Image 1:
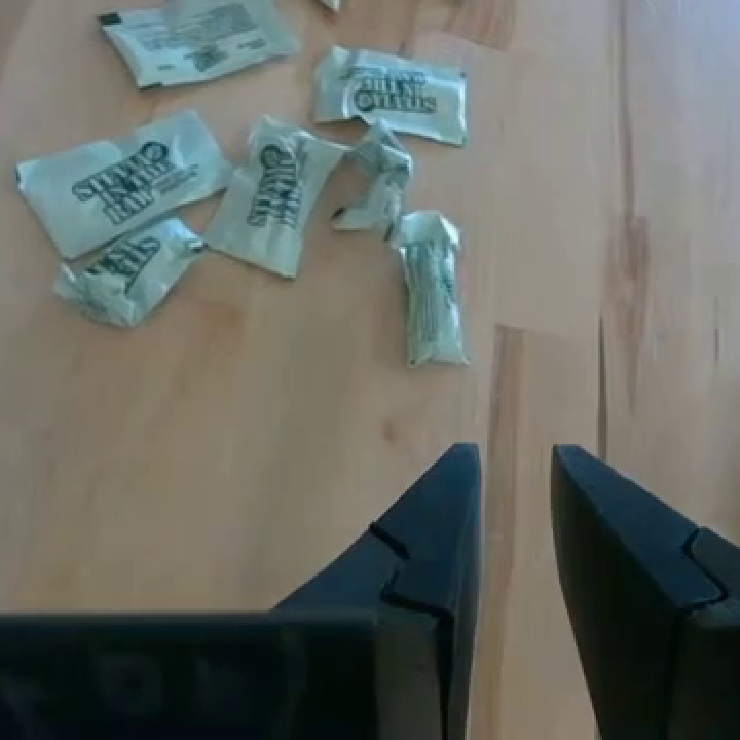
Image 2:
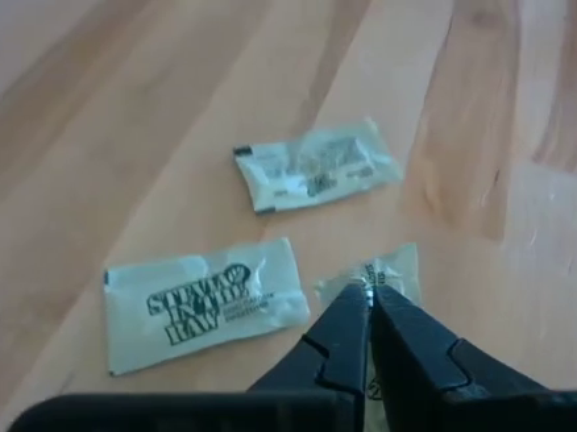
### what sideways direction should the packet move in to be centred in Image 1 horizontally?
Right.

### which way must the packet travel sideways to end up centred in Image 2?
Right.

